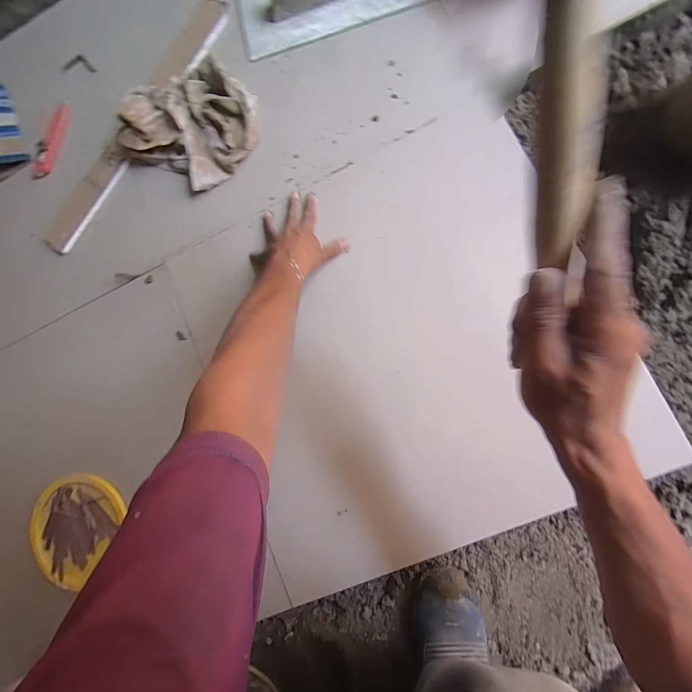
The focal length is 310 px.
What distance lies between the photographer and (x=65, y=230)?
0.596m

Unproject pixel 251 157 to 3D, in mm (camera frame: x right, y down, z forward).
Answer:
(-163, -326, 543)

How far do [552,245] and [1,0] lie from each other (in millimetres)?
1180

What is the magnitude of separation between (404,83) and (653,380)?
58.2cm

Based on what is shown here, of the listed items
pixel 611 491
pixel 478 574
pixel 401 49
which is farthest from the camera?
pixel 401 49

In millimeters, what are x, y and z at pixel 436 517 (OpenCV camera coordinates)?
(142, 269, 492)

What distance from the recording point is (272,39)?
22.17 inches

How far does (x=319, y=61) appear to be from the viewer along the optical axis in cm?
55.0

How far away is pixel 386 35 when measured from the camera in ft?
1.744

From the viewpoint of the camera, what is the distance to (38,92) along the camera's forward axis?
28.18 inches

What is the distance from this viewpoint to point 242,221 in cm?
53.8

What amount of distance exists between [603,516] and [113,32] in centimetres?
118.4

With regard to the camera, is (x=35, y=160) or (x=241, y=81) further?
(x=35, y=160)

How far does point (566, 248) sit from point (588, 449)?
124mm

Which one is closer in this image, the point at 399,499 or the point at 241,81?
the point at 399,499

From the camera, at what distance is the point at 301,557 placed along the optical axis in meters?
0.465

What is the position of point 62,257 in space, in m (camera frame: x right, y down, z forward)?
(-0.552, -0.174, 0.612)

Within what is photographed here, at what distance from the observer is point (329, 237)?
495mm

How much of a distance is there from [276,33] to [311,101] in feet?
0.520

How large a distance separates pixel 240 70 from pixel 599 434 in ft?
2.445

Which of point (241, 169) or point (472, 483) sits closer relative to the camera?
point (472, 483)

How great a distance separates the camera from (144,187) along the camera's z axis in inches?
23.33

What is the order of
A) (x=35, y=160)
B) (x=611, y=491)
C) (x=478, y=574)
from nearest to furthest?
(x=611, y=491), (x=478, y=574), (x=35, y=160)
